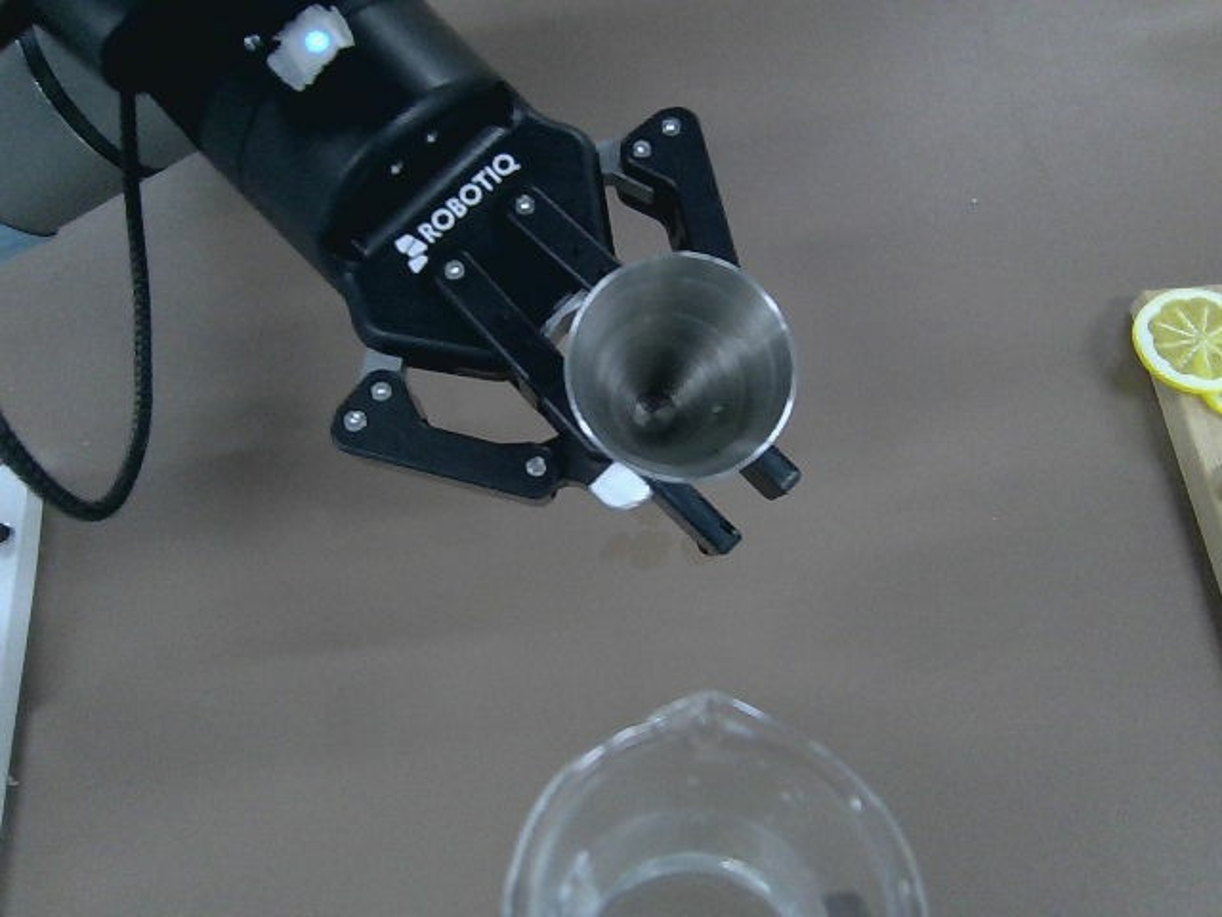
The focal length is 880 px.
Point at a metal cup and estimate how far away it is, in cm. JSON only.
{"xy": [680, 377], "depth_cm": 22.2}
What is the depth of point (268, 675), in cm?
42.7
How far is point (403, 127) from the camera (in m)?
0.22
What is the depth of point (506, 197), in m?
0.23
